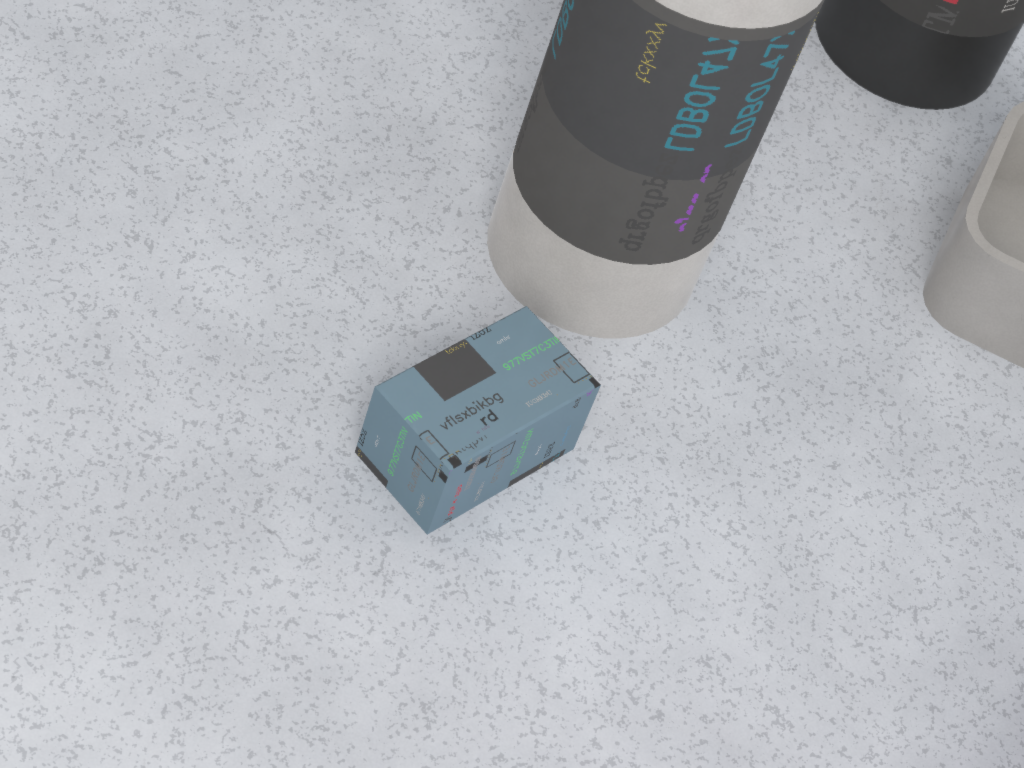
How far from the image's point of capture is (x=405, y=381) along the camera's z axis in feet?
2.467

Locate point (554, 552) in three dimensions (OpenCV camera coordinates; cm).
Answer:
(1.4, 5.4, 77.1)

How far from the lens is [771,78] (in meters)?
0.744

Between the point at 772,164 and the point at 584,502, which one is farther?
the point at 772,164

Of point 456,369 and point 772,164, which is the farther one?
point 772,164

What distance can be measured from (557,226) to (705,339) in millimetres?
77

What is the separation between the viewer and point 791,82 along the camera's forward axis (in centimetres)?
93.2

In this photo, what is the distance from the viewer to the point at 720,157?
0.766 m

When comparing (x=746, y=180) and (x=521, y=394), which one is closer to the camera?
(x=521, y=394)

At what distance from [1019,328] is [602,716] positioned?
227 millimetres

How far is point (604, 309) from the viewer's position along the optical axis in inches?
32.22

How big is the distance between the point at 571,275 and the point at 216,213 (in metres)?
0.124

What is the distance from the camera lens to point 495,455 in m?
0.752

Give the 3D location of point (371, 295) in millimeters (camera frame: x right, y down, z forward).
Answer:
(-48, -30, 819)

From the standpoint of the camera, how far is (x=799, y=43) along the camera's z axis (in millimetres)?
741

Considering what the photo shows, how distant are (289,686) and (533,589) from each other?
88 mm

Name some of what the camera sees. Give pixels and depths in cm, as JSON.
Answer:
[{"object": "box", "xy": [475, 418], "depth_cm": 74.9}]

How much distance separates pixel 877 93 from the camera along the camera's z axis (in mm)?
938
